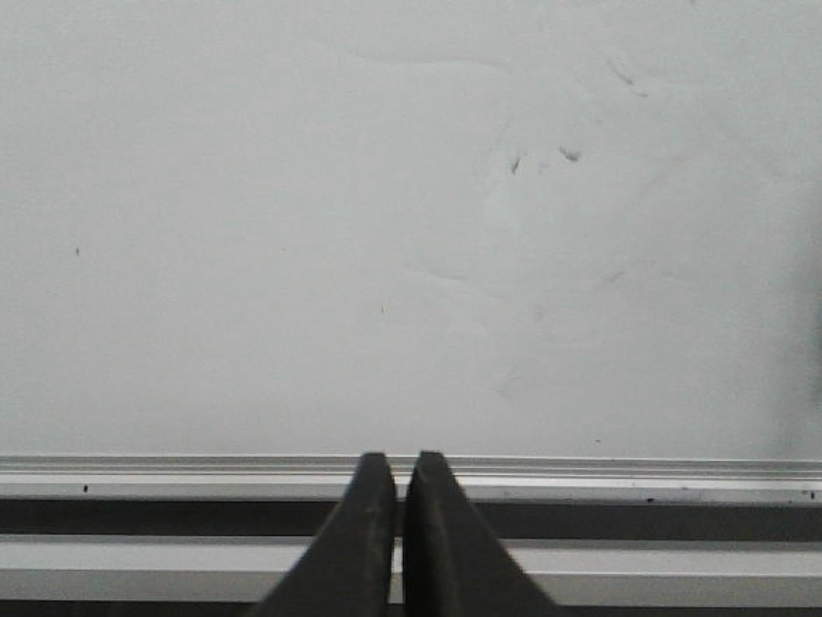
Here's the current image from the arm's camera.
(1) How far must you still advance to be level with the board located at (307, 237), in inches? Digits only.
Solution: 5.3
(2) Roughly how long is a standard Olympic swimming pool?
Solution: 50 metres
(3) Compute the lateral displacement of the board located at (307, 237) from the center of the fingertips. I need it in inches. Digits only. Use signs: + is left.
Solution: 1.2
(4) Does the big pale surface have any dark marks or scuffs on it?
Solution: Yes, a few small ones.
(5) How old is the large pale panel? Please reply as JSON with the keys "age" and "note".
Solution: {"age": null, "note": "The panel's age can't be told from the photo."}
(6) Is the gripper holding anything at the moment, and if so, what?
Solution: The gripper doesn't appear to be holding anything.
